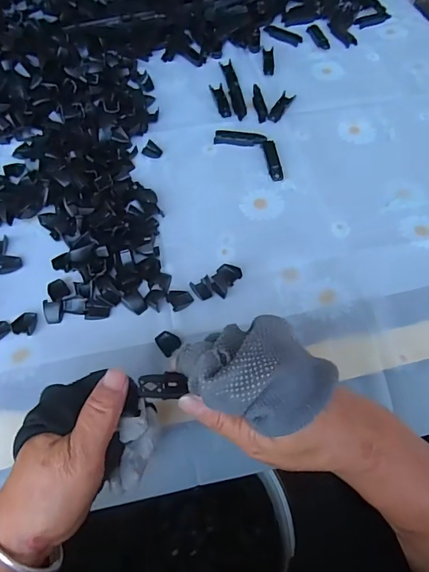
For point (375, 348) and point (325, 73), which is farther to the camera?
point (325, 73)

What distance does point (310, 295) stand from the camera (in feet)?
1.32

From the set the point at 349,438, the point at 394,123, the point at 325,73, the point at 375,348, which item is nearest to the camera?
the point at 349,438

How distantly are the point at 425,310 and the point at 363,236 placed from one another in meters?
0.10

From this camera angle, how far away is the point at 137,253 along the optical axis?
0.42 meters

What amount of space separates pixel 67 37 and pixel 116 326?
0.44 meters

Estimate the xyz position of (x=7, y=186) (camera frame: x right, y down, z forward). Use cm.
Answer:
(-23.9, -11.5, 47.6)

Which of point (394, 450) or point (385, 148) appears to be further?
point (385, 148)

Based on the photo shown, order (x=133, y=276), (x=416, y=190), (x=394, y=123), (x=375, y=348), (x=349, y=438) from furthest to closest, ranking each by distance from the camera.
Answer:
(x=394, y=123) > (x=416, y=190) > (x=133, y=276) > (x=375, y=348) > (x=349, y=438)

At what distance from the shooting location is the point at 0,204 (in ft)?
1.52

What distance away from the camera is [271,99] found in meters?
0.54

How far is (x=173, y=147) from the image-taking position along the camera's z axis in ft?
1.68

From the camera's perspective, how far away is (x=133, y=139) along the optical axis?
0.51 m

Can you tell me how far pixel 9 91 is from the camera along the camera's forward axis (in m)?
0.52

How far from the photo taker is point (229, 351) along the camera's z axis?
0.24 meters

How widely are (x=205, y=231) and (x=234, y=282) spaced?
72mm

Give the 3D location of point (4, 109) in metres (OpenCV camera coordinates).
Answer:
(-0.265, -0.223, 0.519)

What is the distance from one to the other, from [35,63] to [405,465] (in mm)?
600

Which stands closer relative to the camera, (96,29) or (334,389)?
(334,389)

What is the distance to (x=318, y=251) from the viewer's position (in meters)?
0.42

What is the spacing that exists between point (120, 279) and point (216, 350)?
7.87 inches

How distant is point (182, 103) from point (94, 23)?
0.20 meters

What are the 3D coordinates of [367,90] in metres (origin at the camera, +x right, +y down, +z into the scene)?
(0.209, -0.268, 0.563)
